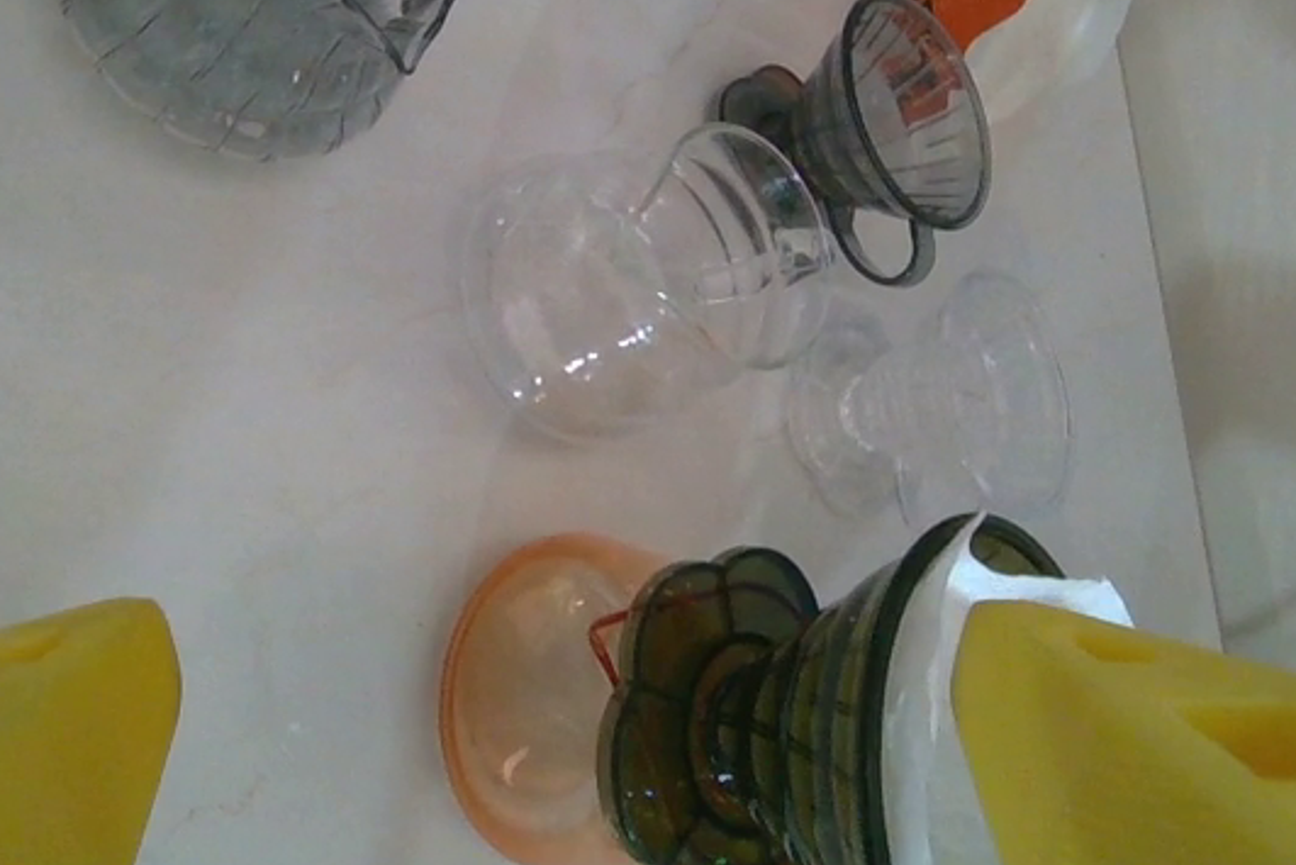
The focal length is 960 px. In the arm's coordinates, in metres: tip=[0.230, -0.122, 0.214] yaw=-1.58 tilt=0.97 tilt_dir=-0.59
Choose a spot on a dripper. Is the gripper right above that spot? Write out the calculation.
Dripper: pixel (771, 720)
Spot straight below the gripper: (76, 620)
Gap right in the image ≈ 0.122 m
Gap up in the image ≈ -0.023 m
Image right, in the arm's axes = (cos(yaw), sin(yaw)) = (cos(-1.58), sin(-1.58)) = (-0.009, -1.000)
Image up, in the arm's axes = (-sin(yaw), cos(yaw)) = (1.000, -0.009)
Move = gap right * image right + gap up * image up = 0.122 * (-0.009, -1.000) + (-0.023) * (1.000, -0.009) = (-0.024, -0.122) m
Target = tip + move = (0.230, -0.122) + (-0.024, -0.122) = (0.206, -0.244) m
Distance to move = sqrt((-0.024)^2 + (-0.122)^2) = 0.124 m
Lined up (within 0.02 m)? 0.124 >= 0.02, so no
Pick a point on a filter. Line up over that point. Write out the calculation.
Filter: pixel (946, 566)
Spot straight below the gripper: (76, 620)
Gap right in the image ≈ 0.114 m
Gap up in the image ≈ 0.009 m
Image right, in the arm's axes = (cos(yaw), sin(yaw)) = (cos(-1.58), sin(-1.58)) = (-0.009, -1.000)
Image up, in the arm's axes = (-sin(yaw), cos(yaw)) = (1.000, -0.009)
Move = gap right * image right + gap up * image up = 0.114 * (-0.009, -1.000) + 0.009 * (1.000, -0.009) = (0.008, -0.114) m
Target = tip + move = (0.230, -0.122) + (0.008, -0.114) = (0.238, -0.236) m
Distance to move = sqrt(0.008^2 + (-0.114)^2) = 0.114 m
Lined up before the move (within 0.02 m)? 0.114 >= 0.02, so no
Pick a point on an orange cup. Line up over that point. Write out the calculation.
Orange cup: pixel (515, 683)
Spot straight below the gripper: (76, 620)
Gap right in the image ≈ 0.138 m
Gap up in the image ≈ -0.023 m
Image right, in the arm's axes = (cos(yaw), sin(yaw)) = (cos(-1.58), sin(-1.58)) = (-0.009, -1.000)
Image up, in the arm's axes = (-sin(yaw), cos(yaw)) = (1.000, -0.009)
Move = gap right * image right + gap up * image up = 0.138 * (-0.009, -1.000) + (-0.023) * (1.000, -0.009) = (-0.024, -0.138) m
Target = tip + move = (0.230, -0.122) + (-0.024, -0.138) = (0.206, -0.260) m
Distance to move = sqrt((-0.024)^2 + (-0.138)^2) = 0.140 m
Lined up before the move (within 0.02 m)? 0.140 >= 0.02, so no
